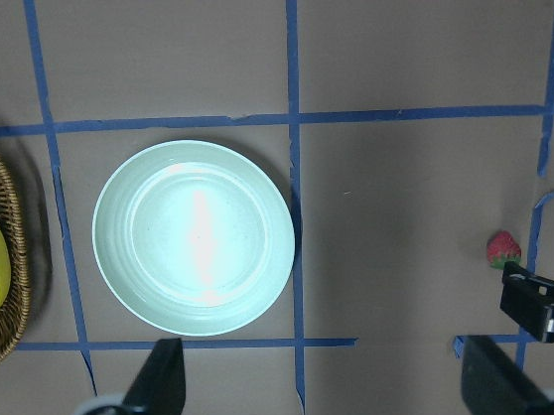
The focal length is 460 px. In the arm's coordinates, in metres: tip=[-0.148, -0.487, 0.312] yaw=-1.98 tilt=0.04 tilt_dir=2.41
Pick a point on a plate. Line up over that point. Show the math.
Plate: pixel (194, 233)
Going straight down, the gripper lands at: (311, 199)
Offset right in the image ≈ -0.119 m
Offset up in the image ≈ -0.032 m
Image right, in the arm's axes = (cos(yaw), sin(yaw)) = (cos(-1.98), sin(-1.98)) = (-0.398, -0.917)
Image up, in the arm's axes = (-sin(yaw), cos(yaw)) = (0.917, -0.398)
Move = offset right × image right + offset up × image up = -0.119 × (-0.398, -0.917) + (-0.032) × (0.917, -0.398) = (0.018, 0.122) m
Goal = tip + move = (-0.148, -0.487) + (0.018, 0.122) = (-0.130, -0.365) m
Distance to move = √(0.018² + 0.122²) = 0.123 m
Lined up to begin with (within 0.02 m)? 0.123 ≥ 0.02, so no
